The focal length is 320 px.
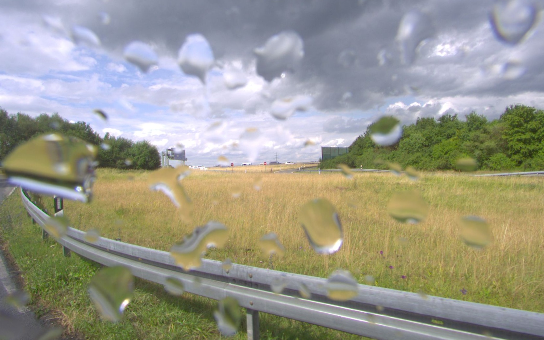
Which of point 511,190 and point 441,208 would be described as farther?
point 511,190

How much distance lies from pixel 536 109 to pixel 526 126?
229 cm

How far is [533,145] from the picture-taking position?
43820 mm

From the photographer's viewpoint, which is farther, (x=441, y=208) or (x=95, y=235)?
(x=441, y=208)

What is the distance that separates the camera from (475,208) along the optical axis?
55.5 ft

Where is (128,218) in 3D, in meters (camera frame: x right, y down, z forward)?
(-4.42, 1.43, 9.70)

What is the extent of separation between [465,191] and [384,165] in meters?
35.3

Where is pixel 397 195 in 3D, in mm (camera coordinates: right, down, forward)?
(7961, 1553, 21043)

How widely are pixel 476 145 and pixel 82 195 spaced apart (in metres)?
51.0

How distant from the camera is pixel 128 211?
417 inches

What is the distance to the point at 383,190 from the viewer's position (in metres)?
22.8

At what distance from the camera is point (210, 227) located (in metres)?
8.49

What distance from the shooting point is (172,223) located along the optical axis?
29.7ft

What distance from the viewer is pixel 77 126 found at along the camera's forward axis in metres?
66.5

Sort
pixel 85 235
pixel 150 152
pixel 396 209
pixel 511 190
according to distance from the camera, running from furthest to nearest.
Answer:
pixel 150 152, pixel 511 190, pixel 396 209, pixel 85 235

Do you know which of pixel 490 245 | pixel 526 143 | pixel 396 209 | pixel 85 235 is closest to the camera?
pixel 85 235

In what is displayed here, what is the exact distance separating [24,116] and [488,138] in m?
80.7

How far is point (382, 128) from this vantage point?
230 feet

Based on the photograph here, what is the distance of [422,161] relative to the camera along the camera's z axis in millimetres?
54470

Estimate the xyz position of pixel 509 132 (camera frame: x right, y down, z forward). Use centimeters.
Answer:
(3209, -491, 4548)

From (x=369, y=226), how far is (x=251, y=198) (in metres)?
5.90

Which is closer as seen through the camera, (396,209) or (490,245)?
(490,245)

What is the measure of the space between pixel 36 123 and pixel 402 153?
68.7m
